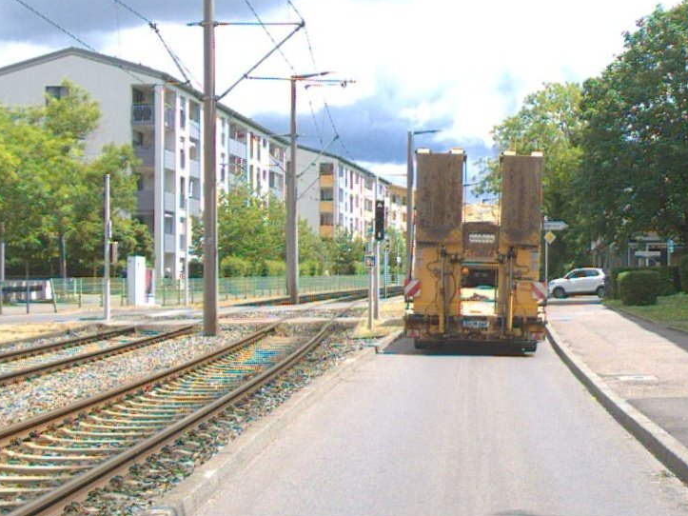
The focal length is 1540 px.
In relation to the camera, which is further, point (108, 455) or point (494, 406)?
point (494, 406)

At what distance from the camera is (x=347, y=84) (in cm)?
3706

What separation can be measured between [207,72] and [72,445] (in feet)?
76.1

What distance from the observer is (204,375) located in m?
24.0

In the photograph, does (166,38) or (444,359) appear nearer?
(444,359)

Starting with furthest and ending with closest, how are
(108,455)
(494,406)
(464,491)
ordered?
(494,406), (108,455), (464,491)

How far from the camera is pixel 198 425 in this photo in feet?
51.1

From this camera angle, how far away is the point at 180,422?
55.4ft

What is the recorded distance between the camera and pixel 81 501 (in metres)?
10.5

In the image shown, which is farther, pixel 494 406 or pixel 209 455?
pixel 494 406

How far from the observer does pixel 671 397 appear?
1641cm

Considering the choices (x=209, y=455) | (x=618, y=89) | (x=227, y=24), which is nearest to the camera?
(x=209, y=455)

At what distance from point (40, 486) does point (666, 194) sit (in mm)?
58809

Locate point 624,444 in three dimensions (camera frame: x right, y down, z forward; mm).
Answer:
(2463, 1556, 13343)

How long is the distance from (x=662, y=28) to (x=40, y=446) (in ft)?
192

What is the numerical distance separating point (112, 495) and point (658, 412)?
240 inches

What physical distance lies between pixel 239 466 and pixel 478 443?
2.89m

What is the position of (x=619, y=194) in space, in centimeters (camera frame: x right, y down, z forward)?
(1315, -289, 7239)

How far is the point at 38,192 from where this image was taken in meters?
58.7

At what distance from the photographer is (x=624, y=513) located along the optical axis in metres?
9.40

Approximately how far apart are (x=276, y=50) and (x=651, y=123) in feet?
111

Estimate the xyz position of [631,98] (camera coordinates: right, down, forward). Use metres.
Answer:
(13.48, -7.15, 71.33)

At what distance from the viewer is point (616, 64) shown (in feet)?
243
